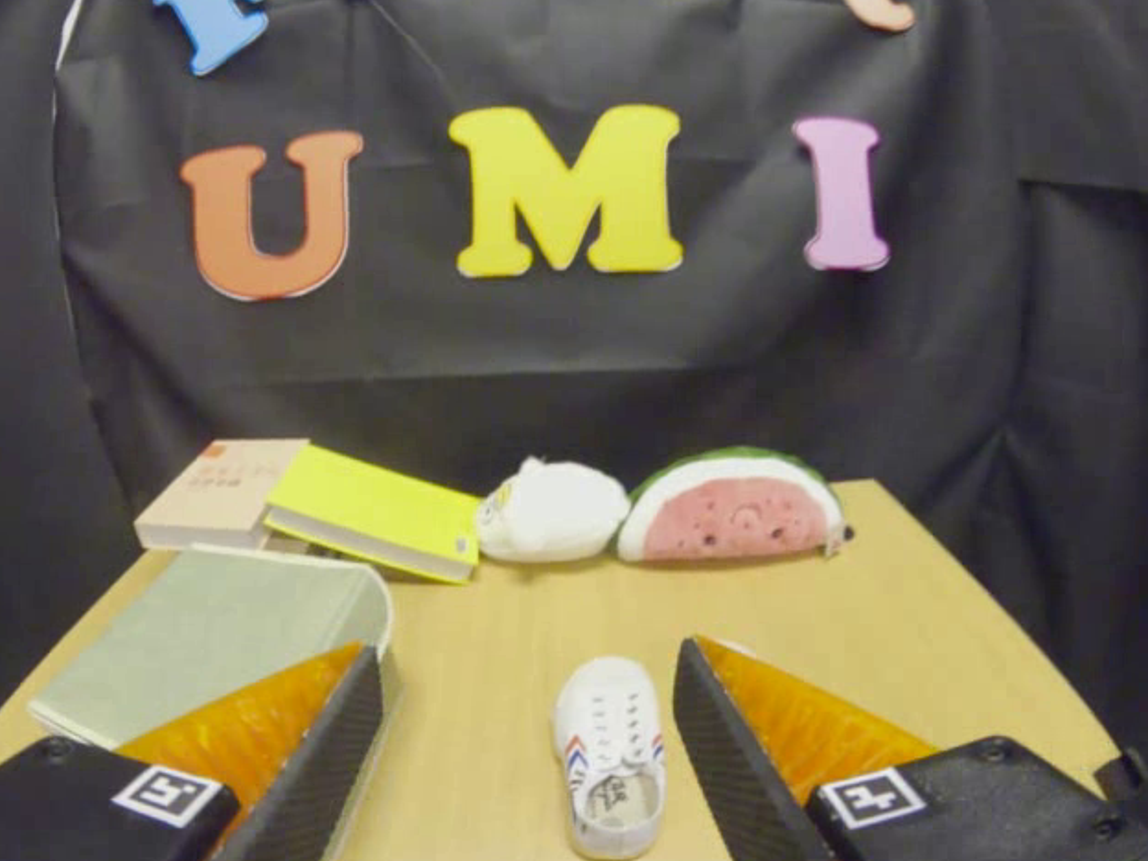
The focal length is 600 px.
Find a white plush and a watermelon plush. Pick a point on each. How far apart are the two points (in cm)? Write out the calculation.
White plush: pixel (554, 510), depth: about 68.6 cm
Watermelon plush: pixel (733, 508), depth: about 66.9 cm
Difference in the image plane: about 21.1 cm
Depth difference = 68.6 - 66.9 = 1.7 cm
Total distance = sqrt(difference in the image plane^2 + depth difference^2) = sqrt(21.1^2 + 1.7^2) = 21.2 cm
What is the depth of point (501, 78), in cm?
76.4
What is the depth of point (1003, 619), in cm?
47.3
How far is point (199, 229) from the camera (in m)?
0.819
